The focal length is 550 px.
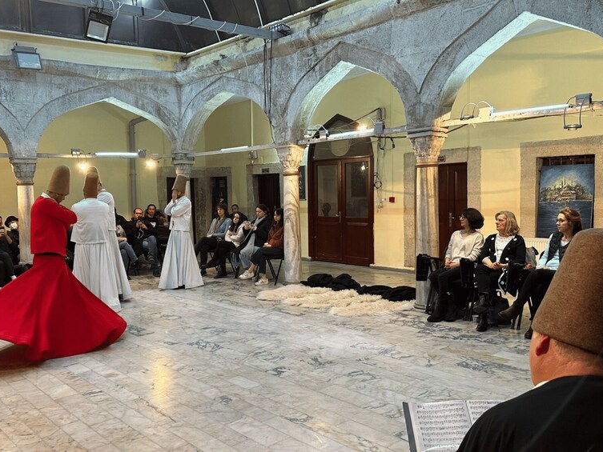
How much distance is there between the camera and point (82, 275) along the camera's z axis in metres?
6.70

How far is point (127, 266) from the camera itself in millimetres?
9954

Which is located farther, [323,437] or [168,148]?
[168,148]

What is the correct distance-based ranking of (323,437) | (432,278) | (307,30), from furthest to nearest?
(307,30) > (432,278) > (323,437)

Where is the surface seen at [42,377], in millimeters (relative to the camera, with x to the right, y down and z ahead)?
(-2197, 1283, 4546)

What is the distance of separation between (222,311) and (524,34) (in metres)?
5.89

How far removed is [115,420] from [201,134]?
11.5 metres

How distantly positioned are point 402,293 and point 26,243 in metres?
6.07

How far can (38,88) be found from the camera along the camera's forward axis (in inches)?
352

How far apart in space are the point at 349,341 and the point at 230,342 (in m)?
1.20

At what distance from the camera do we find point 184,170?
1064 cm

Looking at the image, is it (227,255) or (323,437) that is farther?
(227,255)

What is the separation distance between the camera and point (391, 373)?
4.60 metres

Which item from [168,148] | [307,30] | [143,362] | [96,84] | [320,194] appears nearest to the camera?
[143,362]

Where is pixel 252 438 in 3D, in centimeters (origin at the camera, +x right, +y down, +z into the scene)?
(-30, 130, 336)

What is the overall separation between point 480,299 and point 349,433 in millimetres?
3354

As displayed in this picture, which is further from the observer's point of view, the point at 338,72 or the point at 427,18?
the point at 338,72

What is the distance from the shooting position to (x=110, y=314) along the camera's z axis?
216 inches

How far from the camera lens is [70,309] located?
5.12 meters

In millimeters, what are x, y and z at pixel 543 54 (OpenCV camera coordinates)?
(3460, -2461, 8172)

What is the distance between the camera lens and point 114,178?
13185 mm

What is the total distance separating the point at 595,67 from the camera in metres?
7.70

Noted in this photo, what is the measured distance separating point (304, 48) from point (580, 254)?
746 cm
